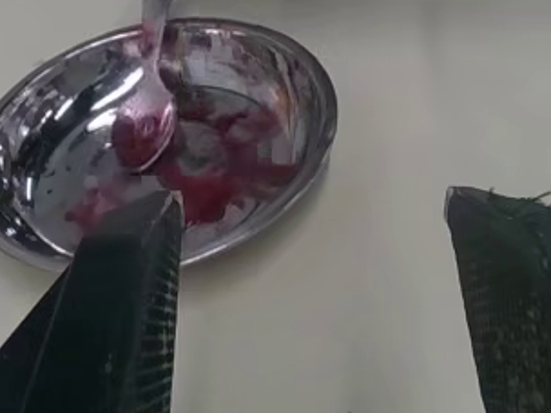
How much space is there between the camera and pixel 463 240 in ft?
0.32

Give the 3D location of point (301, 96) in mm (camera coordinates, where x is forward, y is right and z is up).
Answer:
(268, 10, 41)

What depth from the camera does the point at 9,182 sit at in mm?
266

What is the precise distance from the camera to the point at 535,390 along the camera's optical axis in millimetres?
76

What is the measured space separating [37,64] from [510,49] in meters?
0.22

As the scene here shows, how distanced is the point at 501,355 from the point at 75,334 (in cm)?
4.9

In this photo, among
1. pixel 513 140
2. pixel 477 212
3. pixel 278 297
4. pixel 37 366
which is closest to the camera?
pixel 37 366

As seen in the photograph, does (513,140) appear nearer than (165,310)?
No

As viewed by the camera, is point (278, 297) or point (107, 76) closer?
point (278, 297)

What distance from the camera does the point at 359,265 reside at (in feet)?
0.77

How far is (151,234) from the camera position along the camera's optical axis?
82 millimetres

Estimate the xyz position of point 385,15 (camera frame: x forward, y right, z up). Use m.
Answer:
(0.328, 0.050, 0.088)

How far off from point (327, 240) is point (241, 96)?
79mm

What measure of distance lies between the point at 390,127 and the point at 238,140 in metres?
0.06

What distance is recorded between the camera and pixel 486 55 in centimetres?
29.9

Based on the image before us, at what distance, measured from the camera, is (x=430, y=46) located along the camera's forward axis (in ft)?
1.01

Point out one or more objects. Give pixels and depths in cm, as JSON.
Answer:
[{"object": "steel dish", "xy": [24, 183], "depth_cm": 26.9}]

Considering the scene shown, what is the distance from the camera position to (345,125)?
0.925 feet
